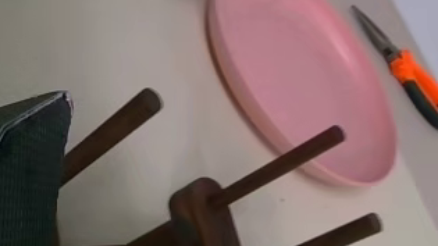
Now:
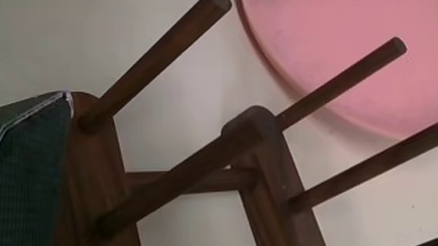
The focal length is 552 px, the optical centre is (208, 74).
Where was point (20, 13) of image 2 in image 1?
out of view
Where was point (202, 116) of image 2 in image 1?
[150, 186]
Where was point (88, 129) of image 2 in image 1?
hidden
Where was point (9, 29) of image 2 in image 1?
out of view
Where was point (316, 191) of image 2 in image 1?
out of view
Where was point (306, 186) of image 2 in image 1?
out of view
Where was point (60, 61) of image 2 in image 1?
hidden
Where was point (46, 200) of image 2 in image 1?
on the gripper
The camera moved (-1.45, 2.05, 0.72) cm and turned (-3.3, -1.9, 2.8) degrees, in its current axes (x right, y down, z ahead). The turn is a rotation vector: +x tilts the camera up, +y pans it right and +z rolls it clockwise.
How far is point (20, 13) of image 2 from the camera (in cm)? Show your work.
In image 1: out of view, so can't triangulate
Estimated depth ~ 22.9 cm
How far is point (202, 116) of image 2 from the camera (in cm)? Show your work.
In image 1: (150, 186)
Lens distortion: small
Without the rotation = (150, 186) rotated by (3.3, 1.9, -2.8) degrees = (174, 155)
Shift in y = 155 - 116 = 39 px
Pixels from centre = 155 - 74 = 81 px
Depth = (focal length * move down - pixels from centre * move ahead) / shift = (552 * 2.05 - 81 * 0.72) / 39 = (1131.6 - 58.32) / 39 = 1073.28 / 39 = 27.5 cm
